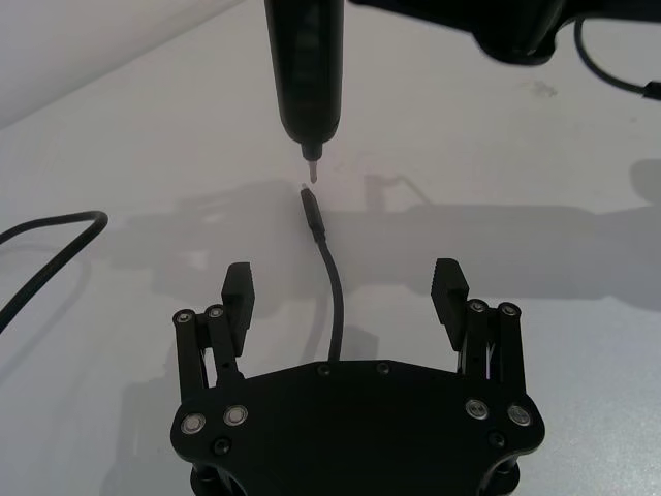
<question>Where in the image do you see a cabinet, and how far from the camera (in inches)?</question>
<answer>cabinet not found</answer>
<question>What's the camera depth reading for the surface at (265,355) in inches? No need to be exact. Digits only.</question>
<answer>8</answer>
<question>Estimate the distance that separates the surface at (359,158) and the surface at (615,354). (Unit: inches) No need to be exact. Digits only.</question>
<answer>8</answer>
<question>Locate a plug and estimate the distance from the camera (inches).</question>
<answer>(309,198), 10in</answer>
